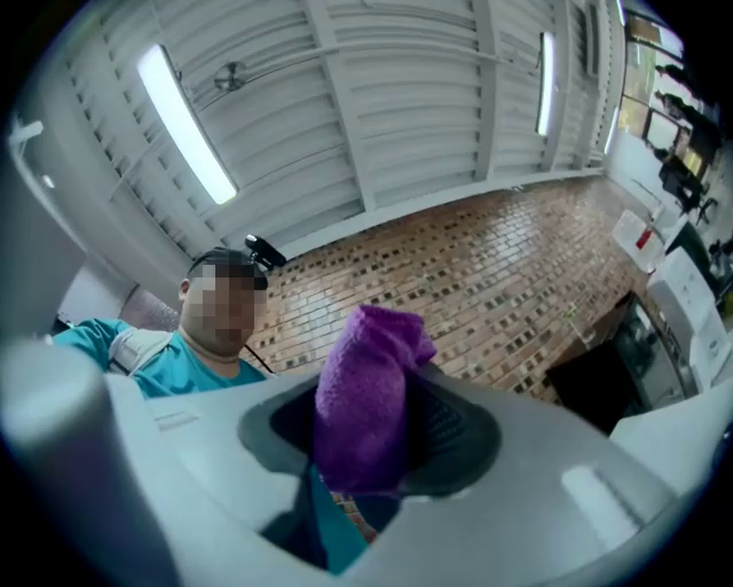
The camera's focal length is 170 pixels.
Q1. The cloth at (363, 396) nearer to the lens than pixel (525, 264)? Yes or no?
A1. Yes

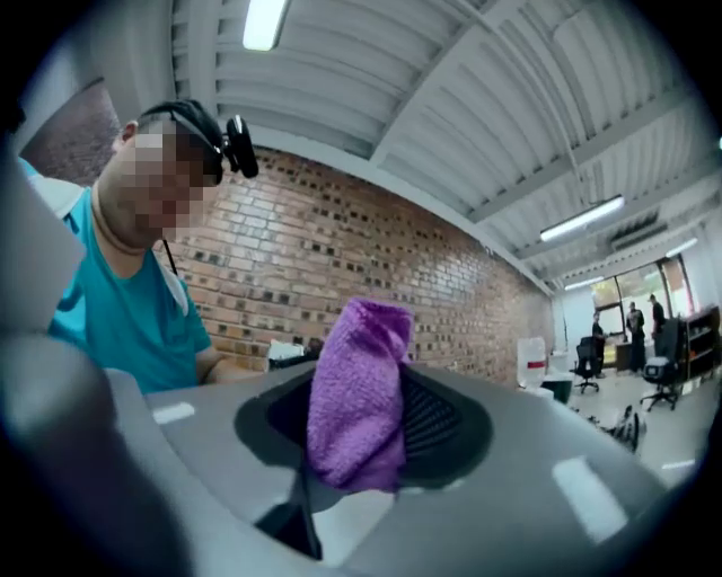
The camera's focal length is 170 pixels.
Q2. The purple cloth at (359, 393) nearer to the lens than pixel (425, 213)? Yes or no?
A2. Yes

